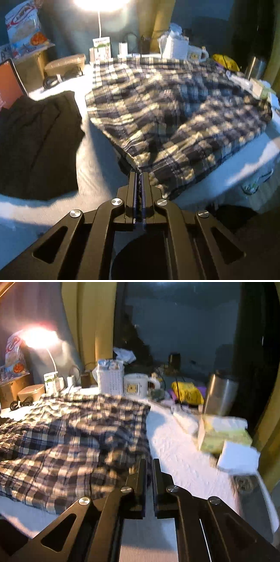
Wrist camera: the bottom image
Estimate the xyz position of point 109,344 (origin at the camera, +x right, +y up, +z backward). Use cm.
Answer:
(-12.5, 30.6, -45.6)

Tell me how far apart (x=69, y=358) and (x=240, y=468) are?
0.68 metres

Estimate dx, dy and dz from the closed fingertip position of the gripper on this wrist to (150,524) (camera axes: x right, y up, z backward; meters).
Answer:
(0.003, -0.094, -0.012)

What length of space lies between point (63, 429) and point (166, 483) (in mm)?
281

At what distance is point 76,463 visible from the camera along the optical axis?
0.21m

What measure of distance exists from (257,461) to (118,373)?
488 mm

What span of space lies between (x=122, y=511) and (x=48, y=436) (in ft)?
0.95

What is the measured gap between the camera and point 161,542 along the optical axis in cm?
11.6

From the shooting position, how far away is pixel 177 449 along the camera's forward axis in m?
0.27

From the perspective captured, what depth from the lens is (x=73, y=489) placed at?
0.16 meters

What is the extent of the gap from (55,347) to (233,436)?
0.68 m

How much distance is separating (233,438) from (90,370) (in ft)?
1.85

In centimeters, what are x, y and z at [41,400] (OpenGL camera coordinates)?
(-43.9, 10.2, -46.6)

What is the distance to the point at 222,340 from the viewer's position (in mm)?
601

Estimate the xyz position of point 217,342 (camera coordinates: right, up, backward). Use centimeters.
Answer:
(47.4, 50.6, -61.8)

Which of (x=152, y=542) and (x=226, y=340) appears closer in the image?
(x=152, y=542)

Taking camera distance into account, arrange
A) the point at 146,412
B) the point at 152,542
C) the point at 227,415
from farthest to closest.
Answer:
the point at 146,412
the point at 227,415
the point at 152,542

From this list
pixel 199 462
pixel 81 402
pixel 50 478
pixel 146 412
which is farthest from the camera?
pixel 81 402

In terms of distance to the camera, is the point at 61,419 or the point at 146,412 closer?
the point at 61,419

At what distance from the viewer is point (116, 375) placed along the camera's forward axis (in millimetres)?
452

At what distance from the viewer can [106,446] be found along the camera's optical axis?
0.24 meters

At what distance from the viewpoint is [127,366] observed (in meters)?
0.56

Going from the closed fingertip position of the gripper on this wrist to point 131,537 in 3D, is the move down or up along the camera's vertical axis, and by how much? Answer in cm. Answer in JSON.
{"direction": "down", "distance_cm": 10.4}

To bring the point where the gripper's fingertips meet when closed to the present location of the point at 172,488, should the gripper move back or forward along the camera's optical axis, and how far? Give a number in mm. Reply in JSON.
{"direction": "back", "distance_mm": 53}

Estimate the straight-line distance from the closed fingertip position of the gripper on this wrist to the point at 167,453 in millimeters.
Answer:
140

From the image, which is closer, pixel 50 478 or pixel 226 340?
pixel 50 478

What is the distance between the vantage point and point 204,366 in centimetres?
70.6
